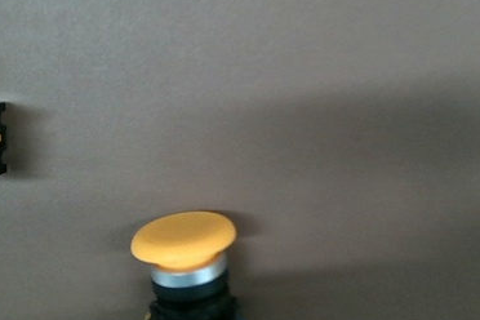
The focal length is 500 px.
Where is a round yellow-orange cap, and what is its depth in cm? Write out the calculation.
Location: (181, 243)
Edge pixels: (132, 252), (235, 231)
Size in pixels = sqrt((235 - 132)^2 + (252 - 231)^2) = 105 px
True size ≈ 3.9 cm
Distance from the camera = focal length * true size / size in pixels = 500 * 3.9 / 105 = 18.6 cm
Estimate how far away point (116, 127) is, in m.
0.20
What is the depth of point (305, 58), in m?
0.19
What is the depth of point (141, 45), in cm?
19.1
